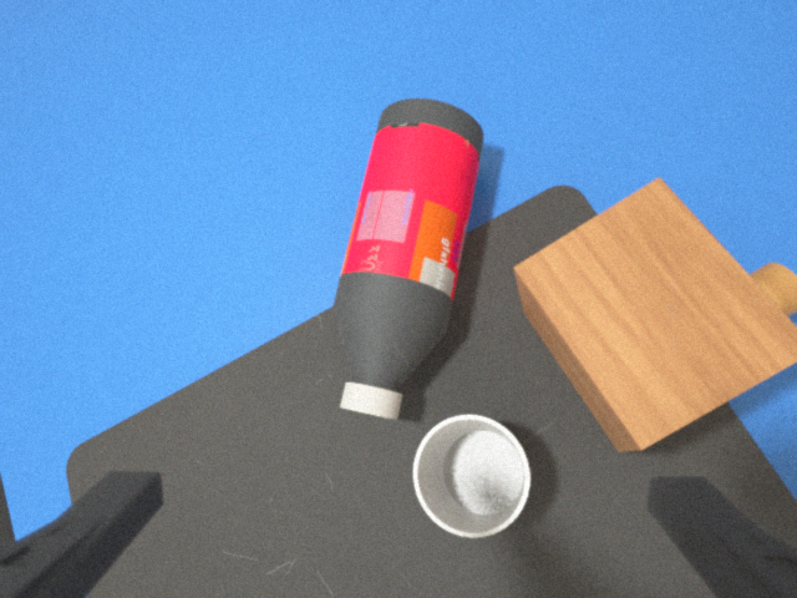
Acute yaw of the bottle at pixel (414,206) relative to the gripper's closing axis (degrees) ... 78
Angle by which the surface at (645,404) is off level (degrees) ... 0
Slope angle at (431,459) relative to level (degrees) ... 86
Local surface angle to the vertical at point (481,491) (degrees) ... 90
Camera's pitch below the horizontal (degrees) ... 67
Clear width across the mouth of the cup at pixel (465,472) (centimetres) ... 4.8
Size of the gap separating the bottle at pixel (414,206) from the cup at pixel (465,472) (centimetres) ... 2.1
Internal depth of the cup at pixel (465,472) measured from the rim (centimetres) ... 4.4
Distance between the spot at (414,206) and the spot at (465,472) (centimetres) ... 14.1
